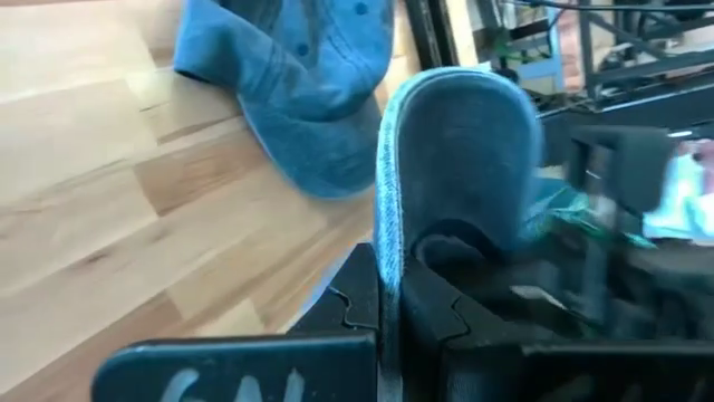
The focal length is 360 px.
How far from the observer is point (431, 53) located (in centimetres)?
47.1

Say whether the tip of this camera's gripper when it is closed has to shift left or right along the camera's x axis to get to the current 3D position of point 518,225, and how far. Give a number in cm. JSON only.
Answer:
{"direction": "right", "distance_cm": 6.5}

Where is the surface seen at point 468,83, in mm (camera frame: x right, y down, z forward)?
(42, -47, 139)

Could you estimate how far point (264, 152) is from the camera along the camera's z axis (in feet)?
0.994

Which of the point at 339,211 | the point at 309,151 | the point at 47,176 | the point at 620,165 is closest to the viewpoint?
the point at 620,165

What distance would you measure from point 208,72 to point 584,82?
141.5 cm

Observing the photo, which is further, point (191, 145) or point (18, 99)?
point (191, 145)

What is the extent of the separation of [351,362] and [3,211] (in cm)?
23.7

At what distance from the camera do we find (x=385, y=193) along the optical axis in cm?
9.6

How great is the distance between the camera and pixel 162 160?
0.243 m

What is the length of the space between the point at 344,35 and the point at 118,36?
6.55 inches

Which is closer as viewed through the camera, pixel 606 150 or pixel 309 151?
pixel 606 150

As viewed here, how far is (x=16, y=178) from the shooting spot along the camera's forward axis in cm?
18.9

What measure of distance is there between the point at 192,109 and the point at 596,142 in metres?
0.256

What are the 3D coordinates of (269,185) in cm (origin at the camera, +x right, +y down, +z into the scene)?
(-7.7, -1.5, 30.7)

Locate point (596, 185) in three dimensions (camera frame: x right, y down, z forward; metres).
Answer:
(0.128, -0.010, 0.193)

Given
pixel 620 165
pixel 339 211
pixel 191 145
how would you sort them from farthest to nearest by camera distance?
pixel 339 211 > pixel 191 145 > pixel 620 165

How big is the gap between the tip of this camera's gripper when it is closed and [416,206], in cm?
5.5

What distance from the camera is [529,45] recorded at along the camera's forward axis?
7.047ft

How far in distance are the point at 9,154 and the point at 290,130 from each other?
0.549ft

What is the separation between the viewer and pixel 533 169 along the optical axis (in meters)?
0.158

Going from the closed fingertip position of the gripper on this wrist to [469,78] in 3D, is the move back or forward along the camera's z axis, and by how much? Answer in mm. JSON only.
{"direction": "forward", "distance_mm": 28}

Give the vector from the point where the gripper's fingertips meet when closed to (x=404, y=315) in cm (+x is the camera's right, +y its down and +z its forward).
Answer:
(0.0, 0.6, -2.8)

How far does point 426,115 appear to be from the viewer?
14.1 centimetres

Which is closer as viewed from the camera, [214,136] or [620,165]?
[620,165]

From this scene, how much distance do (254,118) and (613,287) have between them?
0.260 metres

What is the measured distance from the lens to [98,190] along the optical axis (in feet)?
0.708
